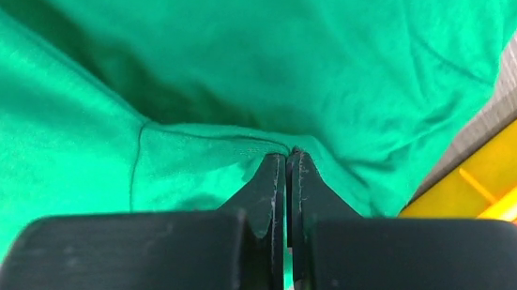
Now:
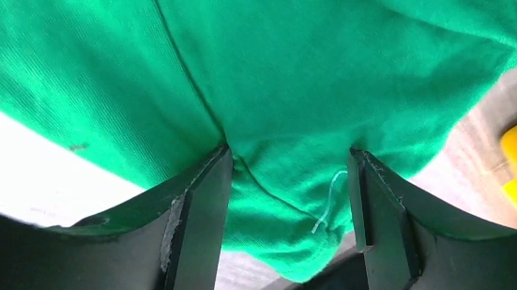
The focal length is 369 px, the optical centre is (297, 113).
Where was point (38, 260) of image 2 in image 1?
on the gripper
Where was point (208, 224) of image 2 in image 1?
on the gripper
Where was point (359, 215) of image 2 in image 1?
on the gripper
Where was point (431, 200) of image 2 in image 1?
on the gripper
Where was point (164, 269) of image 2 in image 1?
on the gripper
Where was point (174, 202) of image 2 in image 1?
on the gripper
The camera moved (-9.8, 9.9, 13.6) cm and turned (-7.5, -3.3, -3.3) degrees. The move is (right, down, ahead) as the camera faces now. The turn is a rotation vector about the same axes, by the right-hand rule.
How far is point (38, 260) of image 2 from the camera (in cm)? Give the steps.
In image 1: it moves with the camera, so can't triangulate
Estimated depth ≈ 4.5 cm
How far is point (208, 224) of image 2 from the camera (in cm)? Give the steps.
In image 1: it moves with the camera, so can't triangulate
Estimated depth ≈ 11.1 cm
